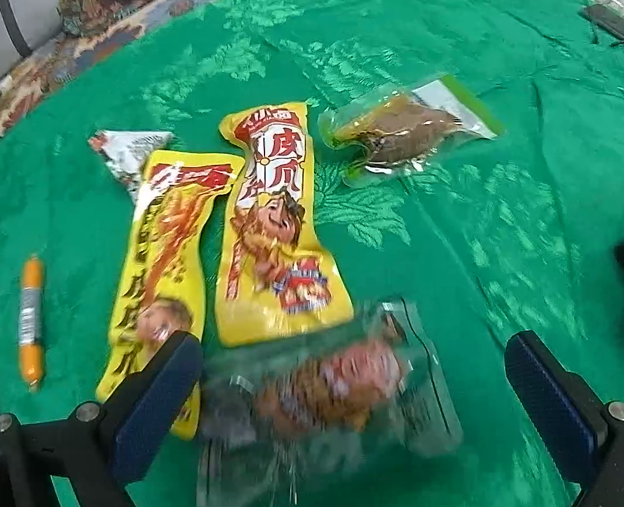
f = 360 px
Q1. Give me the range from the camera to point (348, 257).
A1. 7.2 inches

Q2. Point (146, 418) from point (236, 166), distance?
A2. 6.6 inches

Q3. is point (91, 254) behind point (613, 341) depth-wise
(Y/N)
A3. Y

